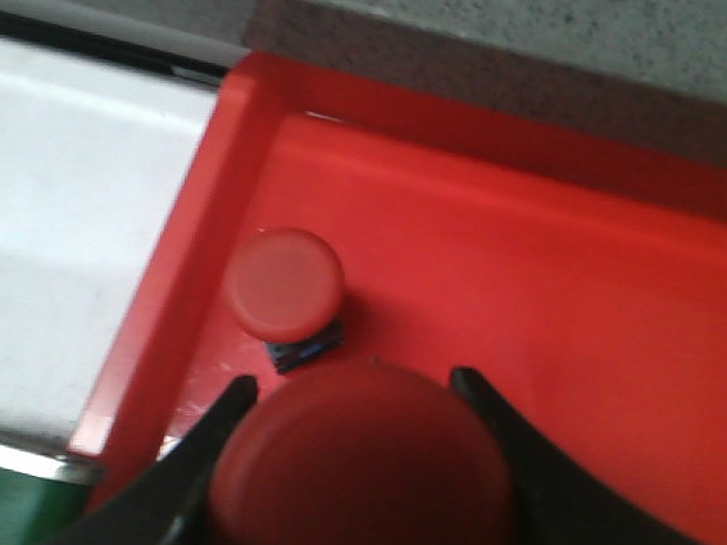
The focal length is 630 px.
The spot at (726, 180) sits 25.8 cm from the camera.
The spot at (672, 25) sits 22.1 cm from the camera.
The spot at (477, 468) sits 8.0 cm from the camera.
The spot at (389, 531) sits 7.7 cm from the camera.
